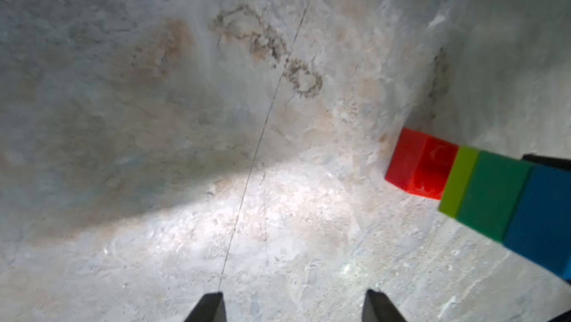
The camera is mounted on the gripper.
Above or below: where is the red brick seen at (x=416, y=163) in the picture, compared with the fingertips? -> In the picture, the red brick seen at (x=416, y=163) is above the fingertips.
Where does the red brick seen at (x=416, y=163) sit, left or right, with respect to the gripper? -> The red brick seen at (x=416, y=163)? right.
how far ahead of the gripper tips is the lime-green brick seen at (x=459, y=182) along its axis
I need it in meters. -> It's 0.05m.
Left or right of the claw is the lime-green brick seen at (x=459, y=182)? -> It's right for the lime-green brick seen at (x=459, y=182).
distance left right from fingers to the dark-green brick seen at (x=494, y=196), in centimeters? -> Roughly 9cm to the right for the dark-green brick seen at (x=494, y=196).
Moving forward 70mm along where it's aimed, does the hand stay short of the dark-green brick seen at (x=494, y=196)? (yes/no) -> no
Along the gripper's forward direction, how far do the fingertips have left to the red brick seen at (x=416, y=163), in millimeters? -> 69mm more.
